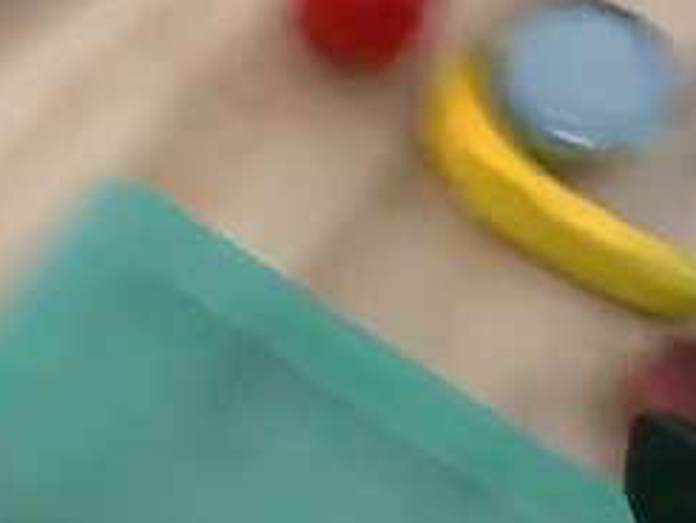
Please give distance of the spot at [450, 83] from the spot at [265, 297]. Measure in mm.
=> 135 mm.
Say the depth of the spot at [78, 231]. Measure in mm.
=> 425 mm.
How far is the spot at [265, 297] from where the picture was taken, in mm?
=> 427 mm.
how far away is the spot at [350, 410] from the spot at [453, 49]
Measure in mm.
=> 200 mm.
Report the point-to-point distance between the spot at [78, 231] and the spot at [691, 311]. Measure in mm.
=> 284 mm.
Which of the spot at [350, 410] and the spot at [453, 49] is at the greater distance from the camera?
=> The spot at [453, 49].
